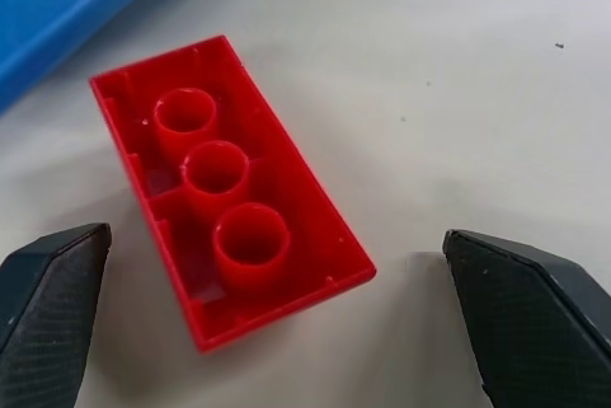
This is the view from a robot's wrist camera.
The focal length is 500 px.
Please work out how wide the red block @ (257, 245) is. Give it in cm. around 3.0 centimeters
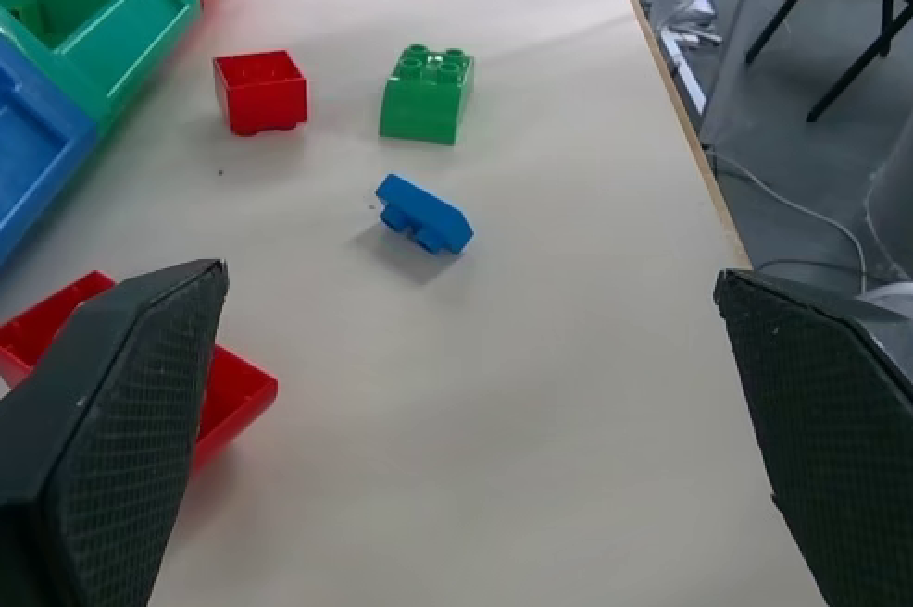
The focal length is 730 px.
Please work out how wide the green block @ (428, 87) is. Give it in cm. around 3.2 centimeters
